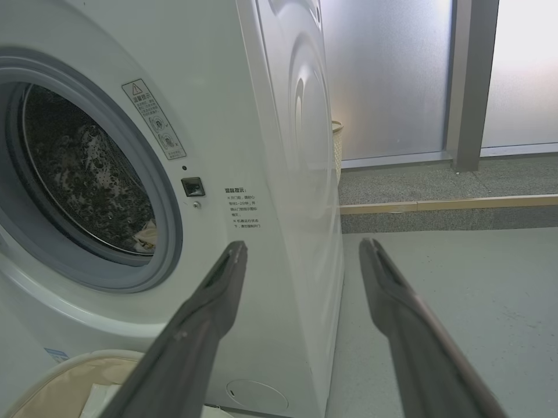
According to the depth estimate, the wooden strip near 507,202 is 85.3 cm from the camera.
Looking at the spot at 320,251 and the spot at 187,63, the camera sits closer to the spot at 187,63.
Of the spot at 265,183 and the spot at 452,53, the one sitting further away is the spot at 452,53.
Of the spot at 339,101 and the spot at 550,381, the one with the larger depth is the spot at 339,101.
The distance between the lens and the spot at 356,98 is 109.7 cm.
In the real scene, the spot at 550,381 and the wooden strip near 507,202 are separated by 56.3 cm, point to point.
